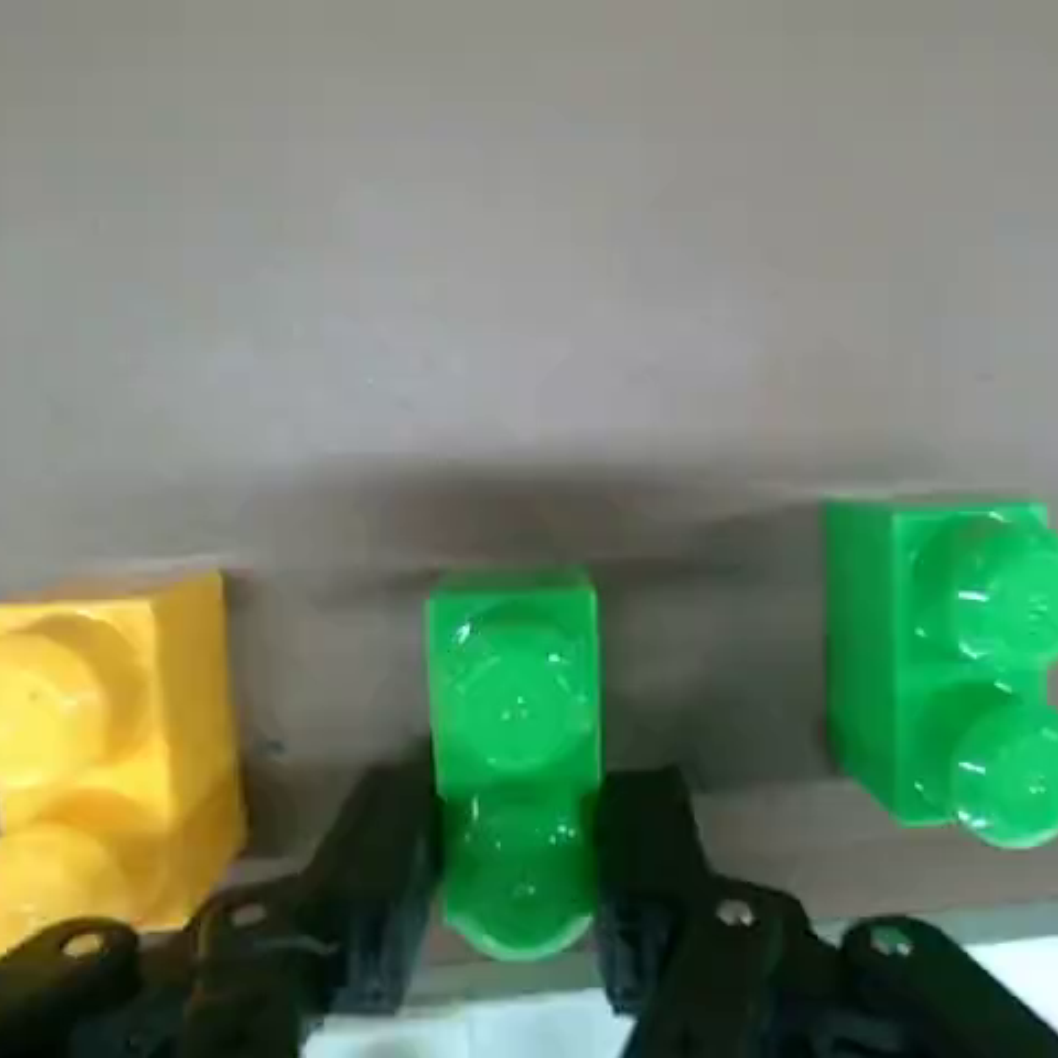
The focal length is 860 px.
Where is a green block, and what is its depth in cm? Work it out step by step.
Pixel: (955, 600)
Edges: (958, 503), (958, 823)
Size in pixels = 823 − 503 = 320 px
True size ≈ 5.9 cm
Depth = focal length × true size / size in pixels = 860 × 5.9 / 320 = 15.9 cm
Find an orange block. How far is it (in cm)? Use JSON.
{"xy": [82, 706], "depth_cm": 13.3}
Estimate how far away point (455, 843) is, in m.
0.134
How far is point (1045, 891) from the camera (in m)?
0.210
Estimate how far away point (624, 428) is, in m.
0.190
